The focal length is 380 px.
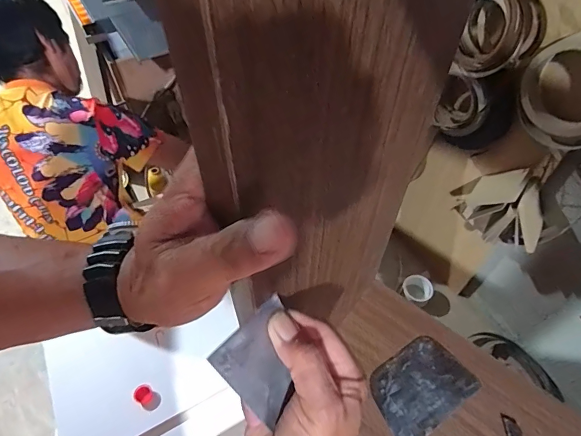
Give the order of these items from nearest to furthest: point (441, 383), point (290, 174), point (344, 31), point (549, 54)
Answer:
point (344, 31)
point (290, 174)
point (441, 383)
point (549, 54)

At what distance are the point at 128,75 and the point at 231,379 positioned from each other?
143.3cm

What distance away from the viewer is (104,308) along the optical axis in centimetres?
22.5

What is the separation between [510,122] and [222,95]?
105.4 cm

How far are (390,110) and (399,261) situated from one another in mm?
1376

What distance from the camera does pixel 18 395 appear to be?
49.68 inches

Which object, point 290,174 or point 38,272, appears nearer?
point 290,174

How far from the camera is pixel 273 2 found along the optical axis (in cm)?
11.9

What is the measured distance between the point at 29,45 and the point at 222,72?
3.479 ft

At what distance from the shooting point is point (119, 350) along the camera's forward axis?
113.0 centimetres

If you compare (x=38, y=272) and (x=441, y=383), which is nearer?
(x=38, y=272)

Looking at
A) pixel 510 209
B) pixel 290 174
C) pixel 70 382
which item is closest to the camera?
pixel 290 174

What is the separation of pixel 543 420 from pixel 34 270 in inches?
22.88

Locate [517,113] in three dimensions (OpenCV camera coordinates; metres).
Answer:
(0.571, -0.262, 0.934)

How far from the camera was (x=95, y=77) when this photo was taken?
1449mm

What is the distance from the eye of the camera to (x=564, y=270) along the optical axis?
1.06 m

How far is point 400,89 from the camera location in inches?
9.88

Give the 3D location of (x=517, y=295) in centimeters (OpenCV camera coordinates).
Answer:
(75.7, 25.7, 123.9)

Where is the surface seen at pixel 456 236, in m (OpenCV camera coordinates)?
(0.589, 0.066, 1.324)

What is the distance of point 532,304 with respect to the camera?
1.20 meters

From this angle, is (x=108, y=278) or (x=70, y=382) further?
(x=70, y=382)

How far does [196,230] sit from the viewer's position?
0.603ft
